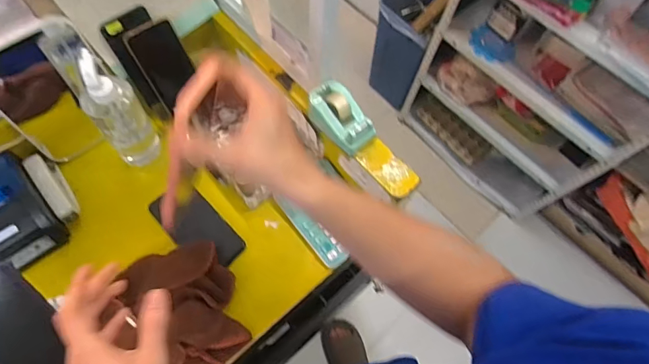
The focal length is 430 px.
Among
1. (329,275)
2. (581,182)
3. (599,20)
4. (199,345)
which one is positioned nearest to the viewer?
(199,345)

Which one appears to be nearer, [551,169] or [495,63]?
[495,63]

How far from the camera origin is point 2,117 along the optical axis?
58.1 cm

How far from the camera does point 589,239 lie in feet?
4.863

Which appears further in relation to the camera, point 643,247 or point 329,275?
point 643,247

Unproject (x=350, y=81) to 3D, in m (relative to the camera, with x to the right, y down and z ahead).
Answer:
(0.125, -0.495, 2.037)

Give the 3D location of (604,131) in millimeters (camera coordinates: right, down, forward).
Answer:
(703, -131, 1082)

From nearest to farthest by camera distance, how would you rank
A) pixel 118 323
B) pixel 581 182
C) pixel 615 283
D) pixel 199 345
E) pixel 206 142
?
pixel 206 142
pixel 118 323
pixel 199 345
pixel 581 182
pixel 615 283

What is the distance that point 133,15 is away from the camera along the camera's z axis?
605 millimetres

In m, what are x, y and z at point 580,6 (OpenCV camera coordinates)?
(0.534, -0.370, 0.872)

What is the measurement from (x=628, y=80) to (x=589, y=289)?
0.911 metres

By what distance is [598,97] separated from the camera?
1053 mm

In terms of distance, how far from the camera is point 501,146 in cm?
144.3

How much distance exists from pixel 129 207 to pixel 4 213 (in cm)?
15.8

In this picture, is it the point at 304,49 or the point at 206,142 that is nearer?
the point at 206,142

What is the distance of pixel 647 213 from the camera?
4.125ft

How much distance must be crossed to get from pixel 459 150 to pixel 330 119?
1111 millimetres

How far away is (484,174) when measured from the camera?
162.2cm

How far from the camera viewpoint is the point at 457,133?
5.114 ft

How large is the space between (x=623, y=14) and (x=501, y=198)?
85.6cm

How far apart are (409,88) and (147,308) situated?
1.315m

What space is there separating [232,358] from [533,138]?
115.0 cm

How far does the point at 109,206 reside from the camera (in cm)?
66.3
